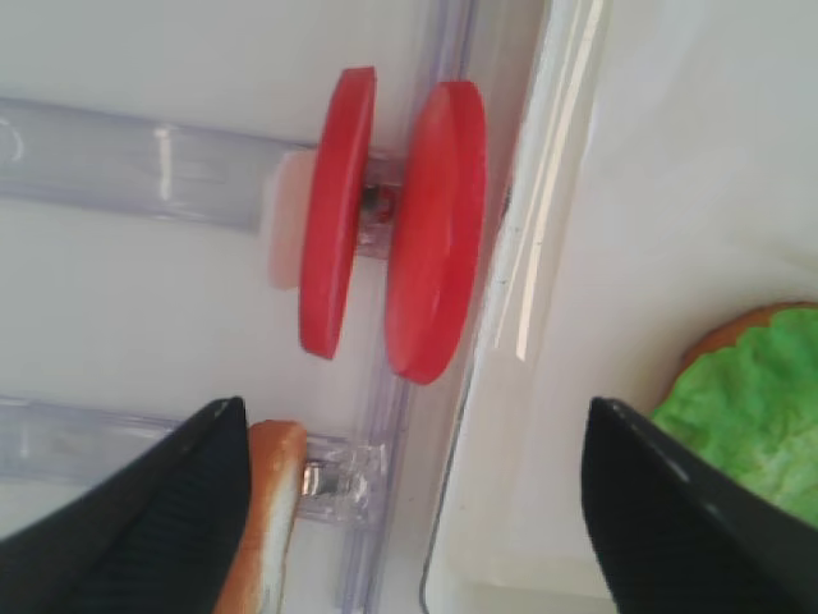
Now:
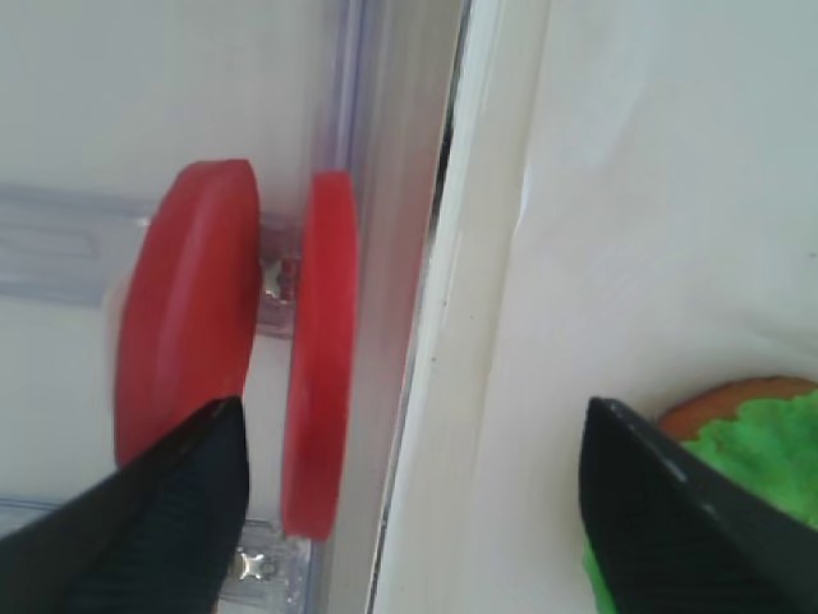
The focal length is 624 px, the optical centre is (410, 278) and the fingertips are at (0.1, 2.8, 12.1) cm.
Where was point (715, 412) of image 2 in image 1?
[750, 322]
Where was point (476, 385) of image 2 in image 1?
[539, 306]
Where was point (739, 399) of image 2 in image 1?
[771, 311]
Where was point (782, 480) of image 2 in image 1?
[809, 388]
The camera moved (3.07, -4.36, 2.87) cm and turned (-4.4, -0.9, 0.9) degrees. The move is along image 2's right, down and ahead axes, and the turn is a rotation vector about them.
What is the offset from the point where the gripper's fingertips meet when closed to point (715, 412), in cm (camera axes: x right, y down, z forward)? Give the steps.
Match in image 1: (750, 322)
Lens distortion: small
Corrected for the turn = (750, 322) rotated by (4.4, 0.9, -0.9) degrees = (762, 269)
Disparity in y = 269 - 412 = -143 px
Pixels from centre = 269 - 278 = -9 px
Depth = (focal length × move down - pixels from centre × move ahead) / disparity = (624 × (-4.36) - (-9) × 2.87) / (-143) = (-2720.64 - (-25.83)) / (-143) = -2694.81 / (-143) = 18.8 cm
Right of the camera = (x - centre x) × depth / focal length = (715 - 410) × 18.8 / 624 = 9.2 cm
Down from the camera = (y - centre y) × depth / focal length = (412 - 278) × 18.8 / 624 = 4.0 cm
From the fingertips = (right, down, depth) - fingertips = (9.2, 4.0, 18.8) - (0.1, 2.8, 12.1) = (9.1, 1.2, 6.7) cm
If I closed now, would that point be between the fingertips? no
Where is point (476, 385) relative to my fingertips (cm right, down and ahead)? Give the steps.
Match in image 1: (539, 306)
Lens distortion: small
Corrected for the turn = (539, 306) rotated by (4.4, 0.9, -0.9) degrees = (549, 256)
Disparity in y = 256 - 385 = -129 px
Pixels from centre = 256 - 278 = -22 px
Depth = (focal length × move down - pixels from centre × move ahead) / disparity = (624 × (-4.36) - (-22) × 2.87) / (-129) = (-2720.64 - (-63.14)) / (-129) = -2657.5 / (-129) = 20.6 cm
Right of the camera = (x - centre x) × depth / focal length = (476 - 410) × 20.6 / 624 = 2.2 cm
Down from the camera = (y - centre y) × depth / focal length = (385 - 278) × 20.6 / 624 = 3.5 cm
From the fingertips = (right, down, depth) - fingertips = (2.2, 3.5, 20.6) - (0.1, 2.8, 12.1) = (2.1, 0.7, 8.5) cm
If I closed now, would that point be between the fingertips? no
